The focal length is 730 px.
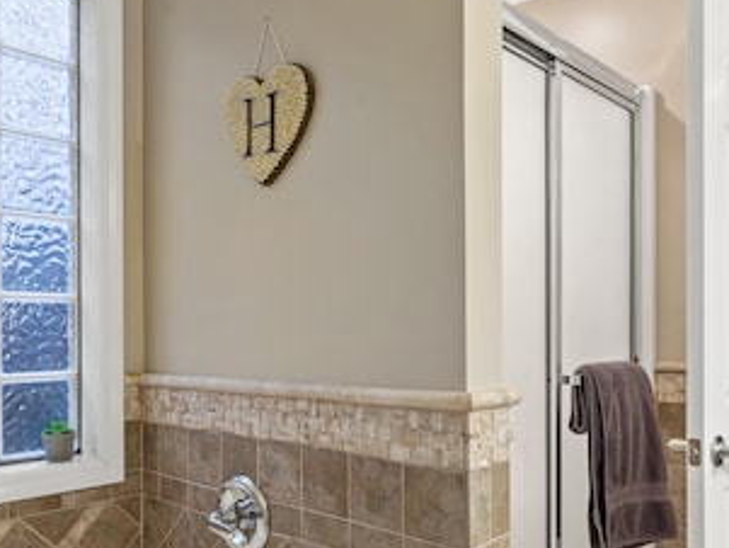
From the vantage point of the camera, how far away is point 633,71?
2.58 metres

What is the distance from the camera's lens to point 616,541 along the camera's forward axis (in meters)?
1.83

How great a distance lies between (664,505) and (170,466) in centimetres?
130

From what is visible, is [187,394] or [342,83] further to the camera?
[187,394]

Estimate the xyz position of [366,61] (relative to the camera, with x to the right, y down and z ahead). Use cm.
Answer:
(0, -41, 147)

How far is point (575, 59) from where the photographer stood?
6.76ft

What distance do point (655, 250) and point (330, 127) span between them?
1.35m

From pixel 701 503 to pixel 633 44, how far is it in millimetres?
1640

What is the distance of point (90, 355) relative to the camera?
1867mm

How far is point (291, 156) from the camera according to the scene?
159 cm

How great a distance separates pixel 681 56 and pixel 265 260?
162 centimetres

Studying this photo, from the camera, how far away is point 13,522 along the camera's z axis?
164 cm

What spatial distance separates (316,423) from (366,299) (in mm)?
283

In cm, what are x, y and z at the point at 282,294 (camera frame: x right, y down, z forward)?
(-19, 5, 160)

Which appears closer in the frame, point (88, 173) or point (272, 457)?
point (272, 457)

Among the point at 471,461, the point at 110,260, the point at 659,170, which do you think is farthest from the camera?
the point at 659,170

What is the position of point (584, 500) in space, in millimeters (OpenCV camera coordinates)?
(611, 639, 2061)

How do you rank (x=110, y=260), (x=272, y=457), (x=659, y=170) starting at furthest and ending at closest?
(x=659, y=170) > (x=110, y=260) > (x=272, y=457)

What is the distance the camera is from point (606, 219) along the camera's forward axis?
2.24 m

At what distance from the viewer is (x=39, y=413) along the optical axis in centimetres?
181

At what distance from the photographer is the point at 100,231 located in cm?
188

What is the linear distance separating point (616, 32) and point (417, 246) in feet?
5.48

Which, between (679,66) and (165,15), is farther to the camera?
(679,66)
